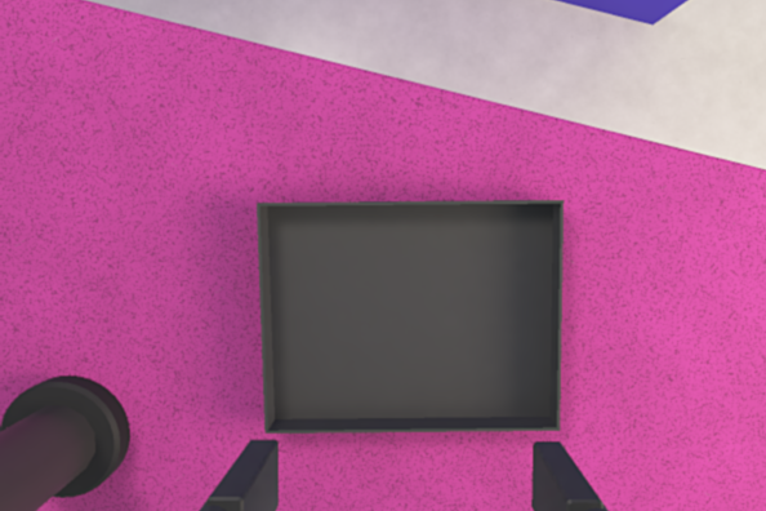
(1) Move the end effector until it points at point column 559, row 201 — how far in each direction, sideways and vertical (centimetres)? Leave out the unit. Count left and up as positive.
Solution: (-10.7, 7.8)
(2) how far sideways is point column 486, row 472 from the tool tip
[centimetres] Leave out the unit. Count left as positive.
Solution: -6.2
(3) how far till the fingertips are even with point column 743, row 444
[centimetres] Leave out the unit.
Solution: 31.7
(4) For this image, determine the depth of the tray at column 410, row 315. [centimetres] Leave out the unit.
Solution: 46.8
